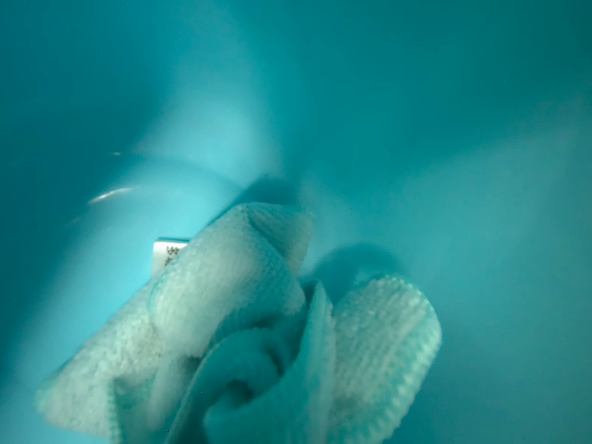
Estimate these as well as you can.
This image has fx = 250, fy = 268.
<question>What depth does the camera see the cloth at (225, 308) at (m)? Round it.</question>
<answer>About 0.08 m.</answer>
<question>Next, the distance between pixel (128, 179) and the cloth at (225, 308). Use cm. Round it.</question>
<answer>About 6 cm.</answer>
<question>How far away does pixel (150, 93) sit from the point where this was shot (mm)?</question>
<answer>About 74 mm.</answer>
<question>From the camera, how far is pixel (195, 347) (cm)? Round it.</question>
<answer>About 8 cm.</answer>
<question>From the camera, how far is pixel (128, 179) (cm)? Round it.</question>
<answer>About 9 cm.</answer>
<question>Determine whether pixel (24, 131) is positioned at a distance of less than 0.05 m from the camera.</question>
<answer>No.</answer>
